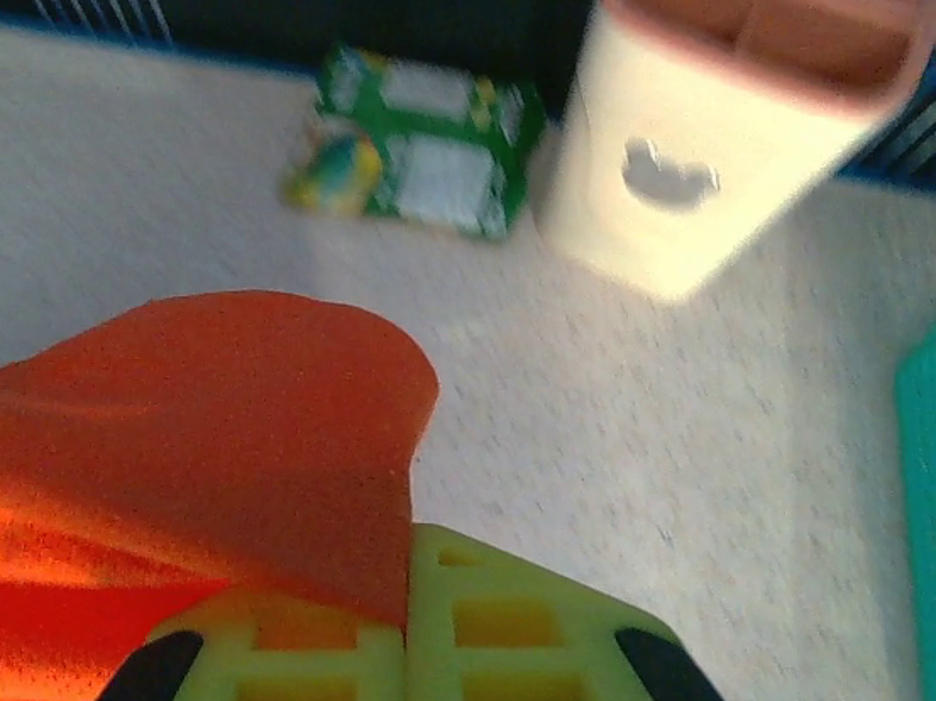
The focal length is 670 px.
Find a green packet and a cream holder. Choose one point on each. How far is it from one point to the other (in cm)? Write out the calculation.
Green packet: pixel (420, 154), depth ≈ 45.8 cm
Cream holder: pixel (716, 104), depth ≈ 27.9 cm
Offset across the image ≈ 12.1 cm
Depth offset = 45.8 − 27.9 = 17.9 cm
Distance = √(offset across the image² + depth offset²) = √(12.1² + 17.9²) = 21.6 cm
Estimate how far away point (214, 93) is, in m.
0.512
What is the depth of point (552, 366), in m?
0.424
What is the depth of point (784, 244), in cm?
45.4
